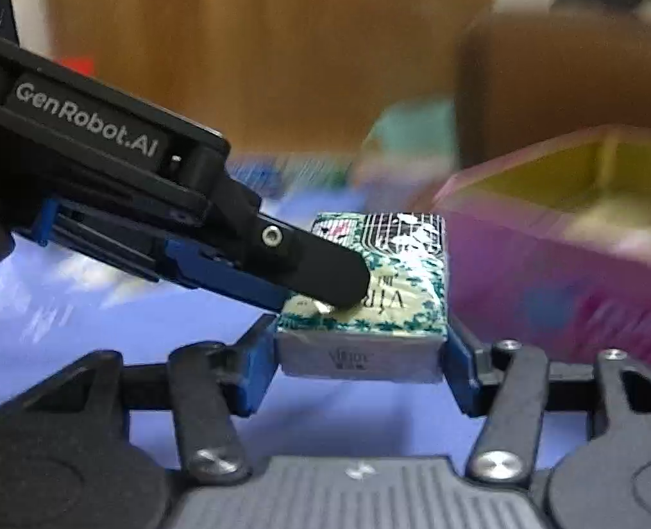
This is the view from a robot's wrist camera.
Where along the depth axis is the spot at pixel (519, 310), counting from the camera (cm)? 21.4 centimeters.
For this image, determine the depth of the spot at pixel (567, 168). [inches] 13.8 inches.
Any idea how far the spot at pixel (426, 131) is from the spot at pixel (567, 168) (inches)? 6.5 inches.
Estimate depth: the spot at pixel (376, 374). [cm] 12.5 centimeters.
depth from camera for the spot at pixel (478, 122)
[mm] 526 millimeters.
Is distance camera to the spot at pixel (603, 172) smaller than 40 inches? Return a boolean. True
